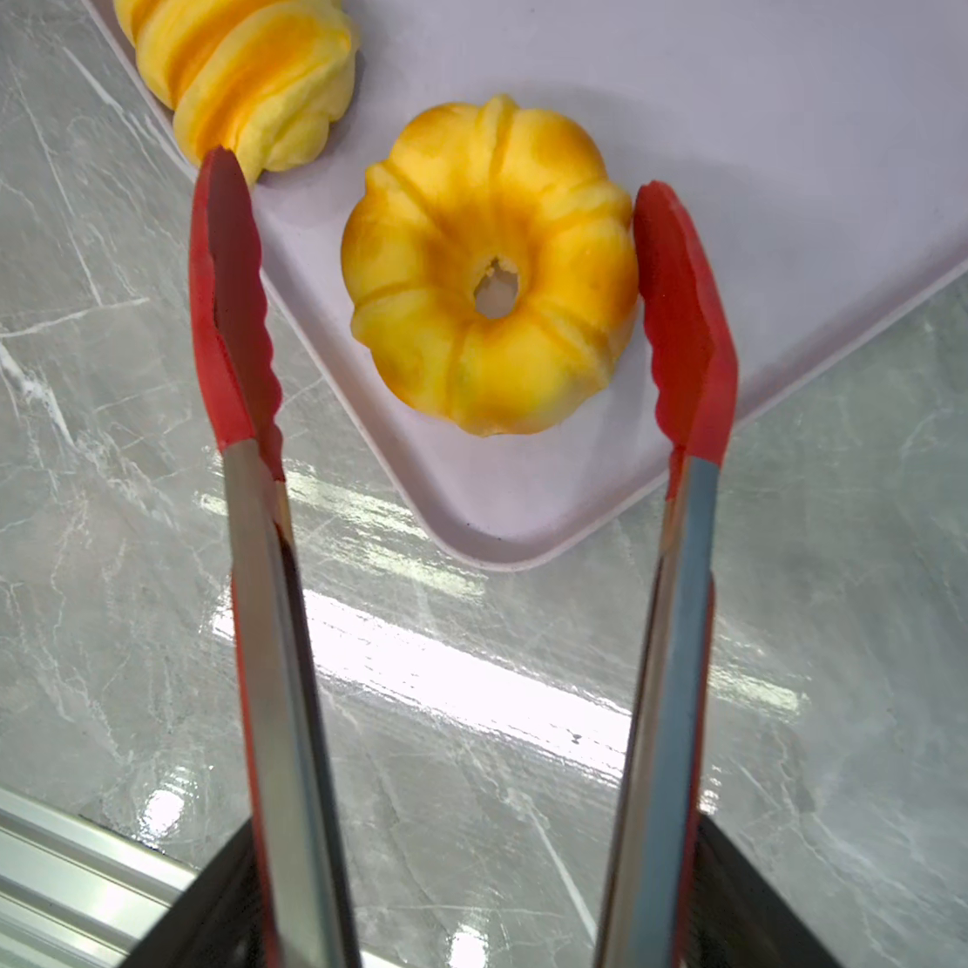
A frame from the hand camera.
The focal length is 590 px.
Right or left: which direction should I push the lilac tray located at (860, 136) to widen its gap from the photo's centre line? right
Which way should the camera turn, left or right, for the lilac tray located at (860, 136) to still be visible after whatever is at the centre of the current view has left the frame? right
